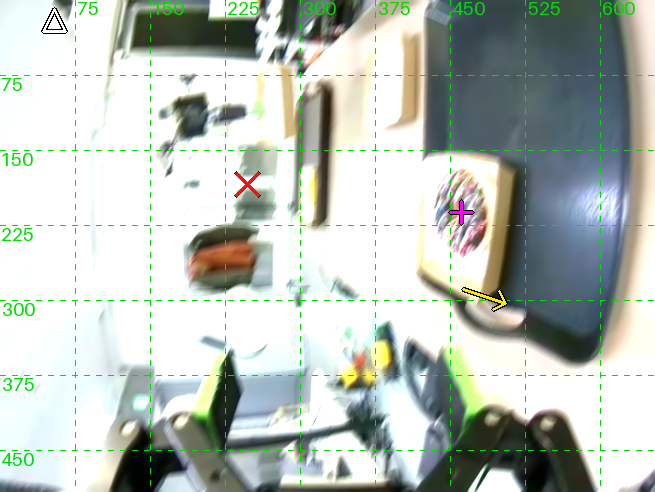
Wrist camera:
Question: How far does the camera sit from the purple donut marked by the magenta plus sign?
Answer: Around 0.37m

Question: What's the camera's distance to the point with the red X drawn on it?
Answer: Around 4.25m

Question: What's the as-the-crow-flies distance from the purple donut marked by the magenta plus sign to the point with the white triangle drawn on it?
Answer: Around 3.29m

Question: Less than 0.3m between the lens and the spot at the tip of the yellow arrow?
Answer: No

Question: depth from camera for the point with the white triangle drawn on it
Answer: Around 1.90m

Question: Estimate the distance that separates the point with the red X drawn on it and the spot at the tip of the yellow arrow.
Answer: Around 4.14m

